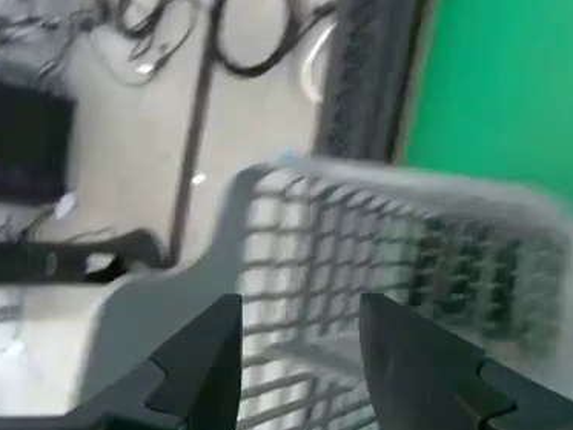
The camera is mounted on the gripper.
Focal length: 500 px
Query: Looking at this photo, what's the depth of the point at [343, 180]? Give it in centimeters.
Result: approximately 15.1 cm
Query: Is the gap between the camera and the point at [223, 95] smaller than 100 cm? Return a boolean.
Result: false
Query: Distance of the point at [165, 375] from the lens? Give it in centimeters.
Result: approximately 6.6 cm
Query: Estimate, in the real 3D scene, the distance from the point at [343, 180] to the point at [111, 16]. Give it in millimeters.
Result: approximately 2051 mm
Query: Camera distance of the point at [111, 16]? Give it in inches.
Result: approximately 75.7 in
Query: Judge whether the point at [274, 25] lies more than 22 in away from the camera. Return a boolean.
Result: true
